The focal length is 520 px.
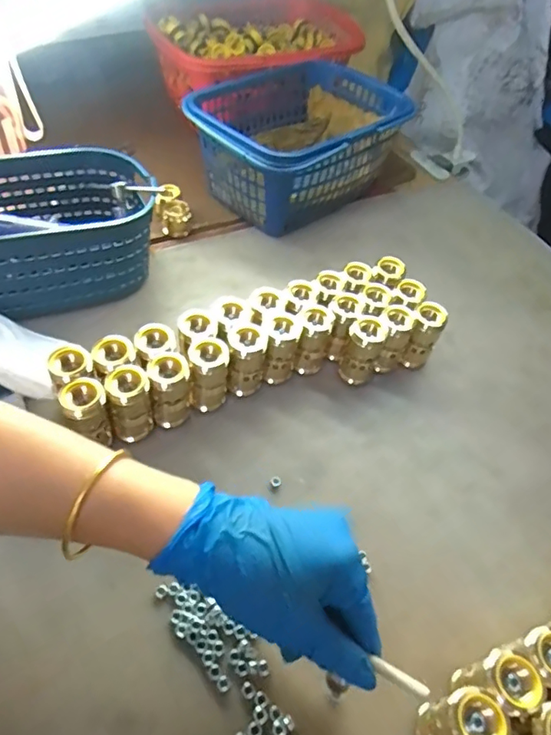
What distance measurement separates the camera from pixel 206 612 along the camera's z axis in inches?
13.37

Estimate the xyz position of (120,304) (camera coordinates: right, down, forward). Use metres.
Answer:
(-0.152, -0.061, 0.512)

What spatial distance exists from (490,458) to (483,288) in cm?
21.4

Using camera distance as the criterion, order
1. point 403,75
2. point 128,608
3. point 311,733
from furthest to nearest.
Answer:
point 403,75 > point 128,608 > point 311,733

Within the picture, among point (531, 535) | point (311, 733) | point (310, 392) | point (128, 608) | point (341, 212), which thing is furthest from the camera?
point (341, 212)

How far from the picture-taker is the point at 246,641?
33.2 centimetres

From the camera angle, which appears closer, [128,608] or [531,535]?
[128,608]

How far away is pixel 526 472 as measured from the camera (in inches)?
17.51

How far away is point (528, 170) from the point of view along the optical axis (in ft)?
3.38

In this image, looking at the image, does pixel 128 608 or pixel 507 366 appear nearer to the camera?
pixel 128 608

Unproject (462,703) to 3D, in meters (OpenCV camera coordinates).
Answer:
(0.100, 0.179, 0.278)

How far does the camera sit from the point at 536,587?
1.240 feet

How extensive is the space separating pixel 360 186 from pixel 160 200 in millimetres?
240

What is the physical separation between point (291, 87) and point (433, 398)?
441 mm

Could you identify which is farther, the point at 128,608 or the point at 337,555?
the point at 128,608

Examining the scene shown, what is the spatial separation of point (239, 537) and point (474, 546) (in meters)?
0.22

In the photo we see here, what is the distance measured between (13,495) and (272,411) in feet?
0.75

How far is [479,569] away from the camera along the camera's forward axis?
1.263 feet

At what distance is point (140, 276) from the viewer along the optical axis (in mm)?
511

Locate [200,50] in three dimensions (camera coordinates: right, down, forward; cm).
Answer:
(-9.3, -39.4, 64.8)

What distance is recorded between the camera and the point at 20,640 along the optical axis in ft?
1.05

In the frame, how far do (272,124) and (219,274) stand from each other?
9.73 inches

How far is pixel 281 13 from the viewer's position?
740mm
